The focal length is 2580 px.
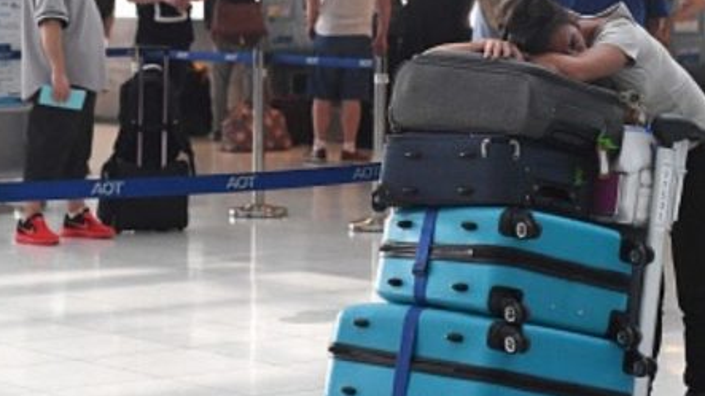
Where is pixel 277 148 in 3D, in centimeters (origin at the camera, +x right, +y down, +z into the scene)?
(-51, -34, 1767)

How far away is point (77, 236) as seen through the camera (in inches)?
492

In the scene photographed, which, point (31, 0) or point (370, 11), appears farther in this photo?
point (370, 11)

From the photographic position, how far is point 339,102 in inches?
702

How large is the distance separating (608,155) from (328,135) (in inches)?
467

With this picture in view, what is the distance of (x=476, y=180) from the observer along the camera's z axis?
6.05 m

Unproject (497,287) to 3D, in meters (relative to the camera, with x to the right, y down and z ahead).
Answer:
(0.34, 0.21, 6.01)

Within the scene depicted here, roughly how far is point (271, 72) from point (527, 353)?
12.8 m

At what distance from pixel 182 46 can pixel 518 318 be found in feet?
32.2

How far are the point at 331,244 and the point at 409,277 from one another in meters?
6.29

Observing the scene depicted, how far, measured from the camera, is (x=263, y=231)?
12.9 m

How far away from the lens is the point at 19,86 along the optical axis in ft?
44.3

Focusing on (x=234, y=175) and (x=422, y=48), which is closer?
(x=234, y=175)

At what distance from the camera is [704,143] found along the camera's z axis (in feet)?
22.0

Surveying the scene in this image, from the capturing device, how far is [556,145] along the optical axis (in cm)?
611

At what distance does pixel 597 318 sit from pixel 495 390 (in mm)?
328

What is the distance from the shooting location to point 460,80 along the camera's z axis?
20.1 feet

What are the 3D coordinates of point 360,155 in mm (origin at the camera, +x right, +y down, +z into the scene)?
(52, -281, 16840)

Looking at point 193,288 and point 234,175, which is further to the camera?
point 193,288

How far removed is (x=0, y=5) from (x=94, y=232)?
1.62 metres

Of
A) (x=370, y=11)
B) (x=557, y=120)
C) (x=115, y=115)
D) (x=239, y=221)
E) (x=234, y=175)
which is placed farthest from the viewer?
(x=115, y=115)

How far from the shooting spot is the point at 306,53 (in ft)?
59.5

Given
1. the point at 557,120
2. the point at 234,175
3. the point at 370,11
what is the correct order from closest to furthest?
1. the point at 557,120
2. the point at 234,175
3. the point at 370,11
